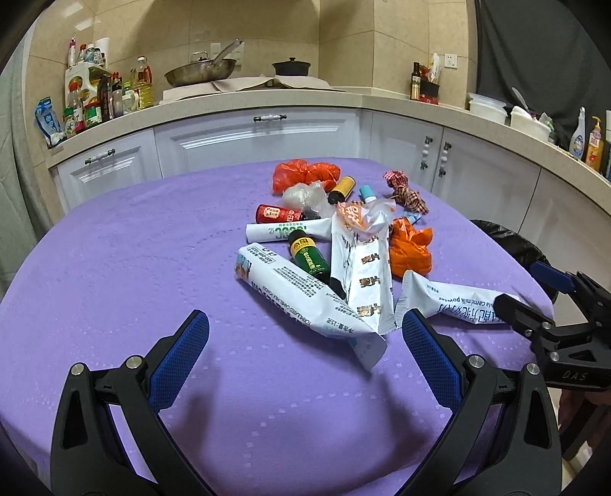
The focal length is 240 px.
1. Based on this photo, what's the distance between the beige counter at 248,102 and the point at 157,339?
Estimated: 75.1 cm.
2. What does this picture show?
A robot gripper reaches toward a purple-covered table holding crumpled bags, wrappers, tubes and cans, with a curved kitchen counter and white cabinets behind it.
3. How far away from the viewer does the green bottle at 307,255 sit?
About 19.5 cm.
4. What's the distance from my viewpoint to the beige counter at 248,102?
It's roughly 65.4 cm from the lens.
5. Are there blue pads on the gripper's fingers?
Yes, the gripper's black fingers have blue pads.
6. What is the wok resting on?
The kitchen counter
